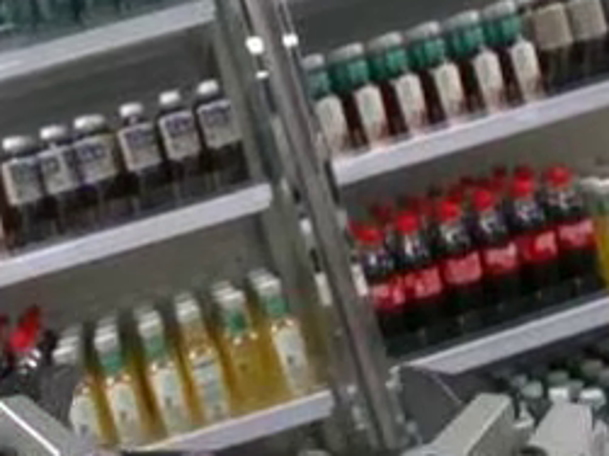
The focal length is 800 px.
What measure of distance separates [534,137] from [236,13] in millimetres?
799

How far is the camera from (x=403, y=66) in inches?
56.51

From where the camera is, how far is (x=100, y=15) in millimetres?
1366

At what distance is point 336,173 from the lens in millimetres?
1387

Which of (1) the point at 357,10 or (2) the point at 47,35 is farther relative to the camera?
(1) the point at 357,10

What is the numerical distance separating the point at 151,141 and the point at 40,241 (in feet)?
0.838

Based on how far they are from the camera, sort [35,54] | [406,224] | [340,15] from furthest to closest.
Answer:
[340,15], [406,224], [35,54]

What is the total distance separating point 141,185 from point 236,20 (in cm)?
32.2

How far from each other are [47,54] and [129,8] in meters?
0.177

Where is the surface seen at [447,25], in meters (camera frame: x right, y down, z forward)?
(0.253, -0.368, 1.483)

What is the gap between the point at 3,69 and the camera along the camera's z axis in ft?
4.223

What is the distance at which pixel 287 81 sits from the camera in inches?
49.02

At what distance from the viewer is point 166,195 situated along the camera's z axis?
1.368m

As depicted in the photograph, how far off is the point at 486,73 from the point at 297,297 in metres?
0.515

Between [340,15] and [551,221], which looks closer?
[551,221]

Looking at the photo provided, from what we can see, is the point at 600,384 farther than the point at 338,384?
Yes

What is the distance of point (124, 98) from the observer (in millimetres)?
1607

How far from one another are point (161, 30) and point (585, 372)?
998 millimetres

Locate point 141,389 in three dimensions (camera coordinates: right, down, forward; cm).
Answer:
(-27.6, 26.9, 133.3)

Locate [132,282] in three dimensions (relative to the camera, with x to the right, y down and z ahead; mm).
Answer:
(-352, 110, 1601)

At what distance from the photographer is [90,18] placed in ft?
4.456

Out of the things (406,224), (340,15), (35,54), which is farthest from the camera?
(340,15)

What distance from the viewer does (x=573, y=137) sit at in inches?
71.42
